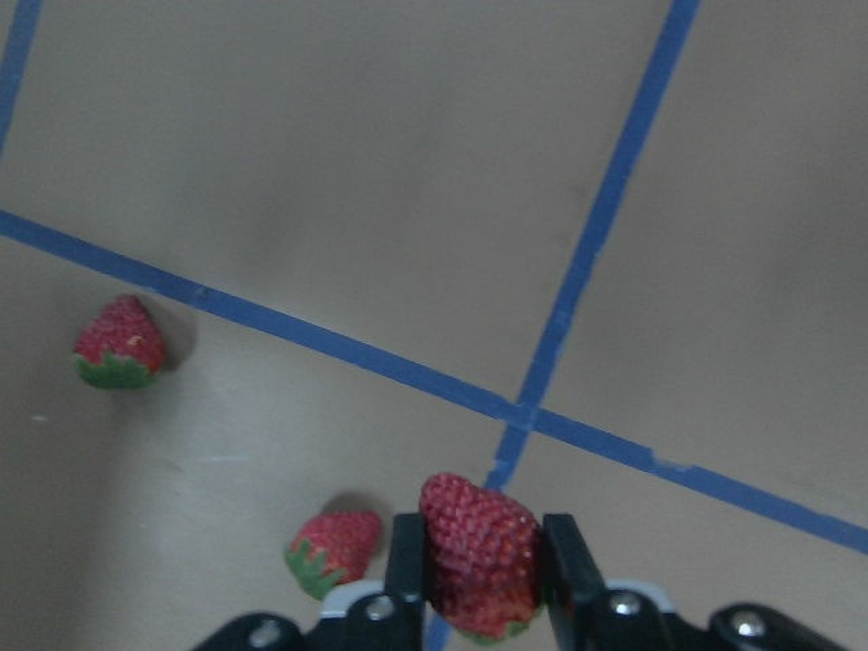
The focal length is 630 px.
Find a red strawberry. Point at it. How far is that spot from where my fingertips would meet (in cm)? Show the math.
Where the fingertips would meet: at (483, 554), depth ~ 16.0 cm
Red strawberry: at (483, 536), depth ~ 13.5 cm
Ahead = object depth - fingertip depth = 13.5 - 16.0 = -2.5 cm
Right of the fingertips ~ -0.2 cm
Down from the fingertips ~ -1.3 cm
Straight-line distance = sqrt(ahead**2 + right**2 + down**2) = sqrt((-2.5)**2 + (-0.2)**2 + (-1.3)**2) = 2.8 cm
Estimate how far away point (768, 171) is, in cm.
23.8
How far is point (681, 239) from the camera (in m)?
0.242
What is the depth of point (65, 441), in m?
0.263
